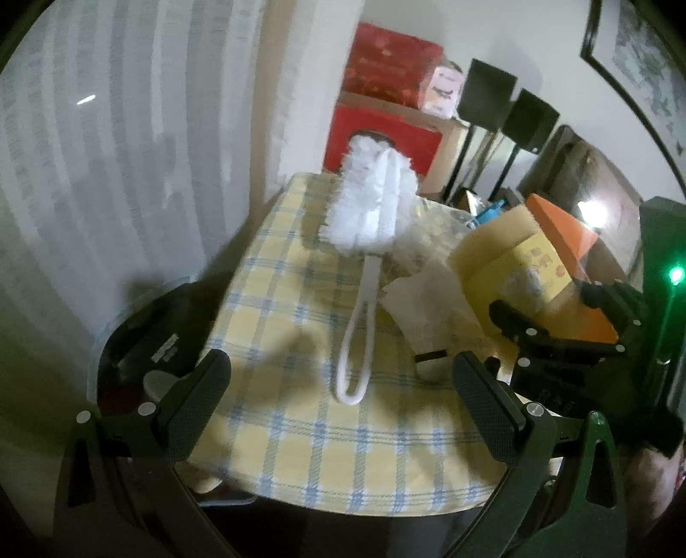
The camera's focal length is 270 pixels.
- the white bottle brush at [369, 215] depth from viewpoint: 26.6 cm
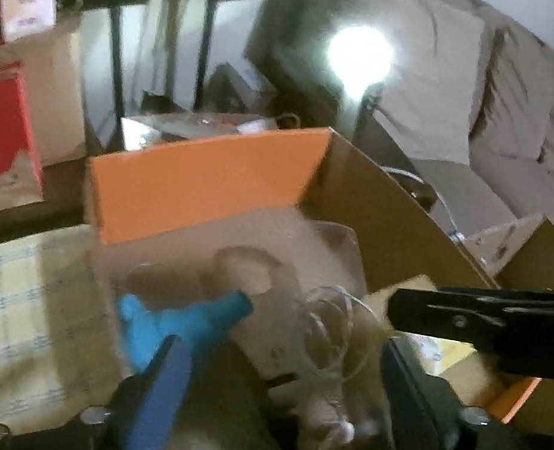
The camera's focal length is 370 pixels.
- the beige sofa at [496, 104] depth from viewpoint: 111.6 cm
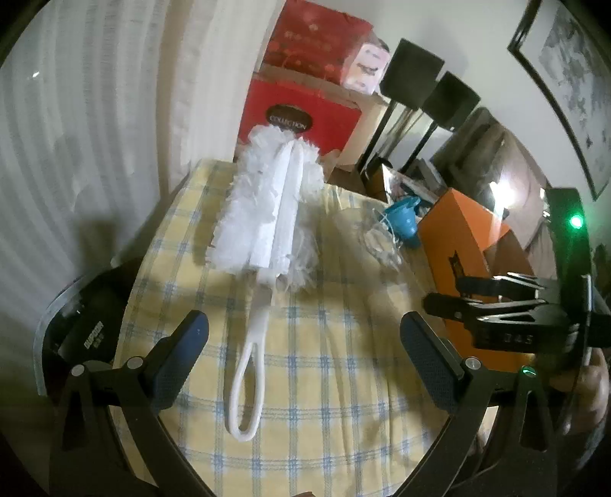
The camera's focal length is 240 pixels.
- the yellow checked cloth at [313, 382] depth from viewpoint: 17.9 cm
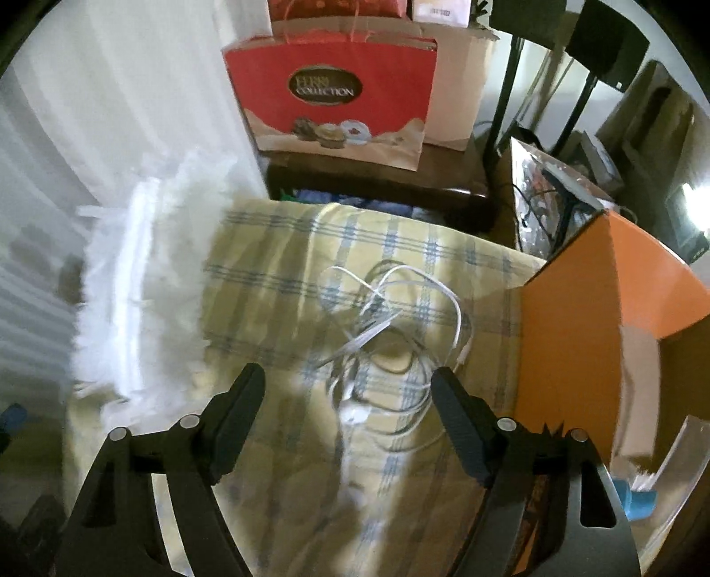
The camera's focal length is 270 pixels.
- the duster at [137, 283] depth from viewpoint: 12.0 cm
